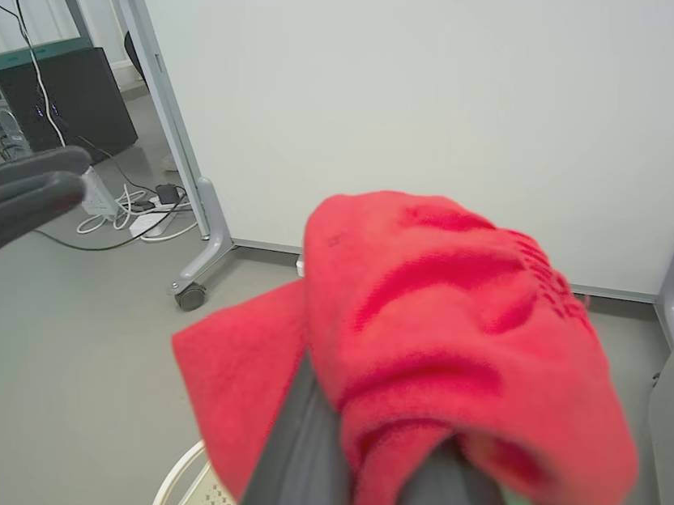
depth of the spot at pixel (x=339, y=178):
779 millimeters
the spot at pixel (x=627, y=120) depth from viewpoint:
515 millimeters
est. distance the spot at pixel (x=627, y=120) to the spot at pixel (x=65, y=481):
1001 millimeters
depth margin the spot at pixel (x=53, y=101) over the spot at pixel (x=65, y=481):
1065 millimeters
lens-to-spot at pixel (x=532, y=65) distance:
528 millimeters
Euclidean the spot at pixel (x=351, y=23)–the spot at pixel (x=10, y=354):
971 millimeters
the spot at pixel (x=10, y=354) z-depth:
898 millimeters
